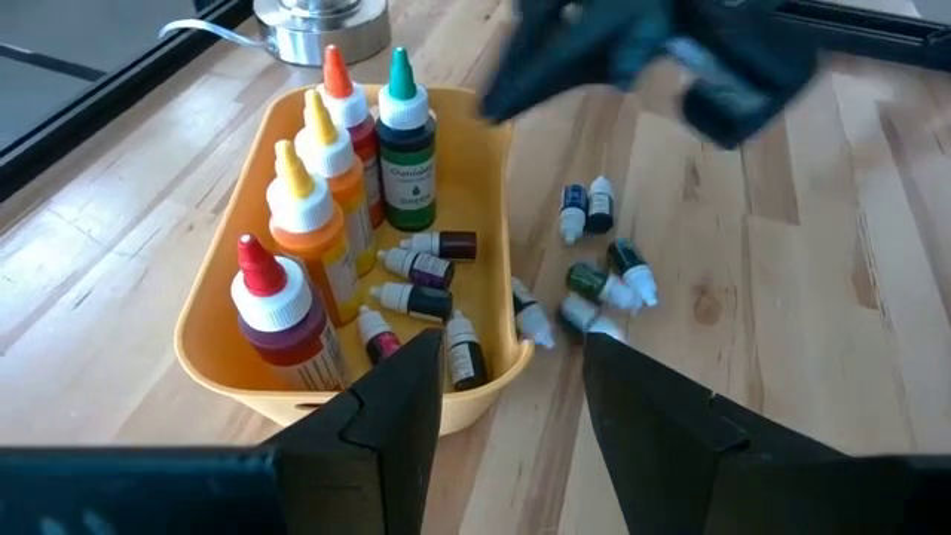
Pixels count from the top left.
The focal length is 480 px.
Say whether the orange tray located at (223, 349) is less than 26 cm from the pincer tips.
Yes
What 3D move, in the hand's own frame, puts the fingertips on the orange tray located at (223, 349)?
11.7 cm left, 4.4 cm down and 8.1 cm forward
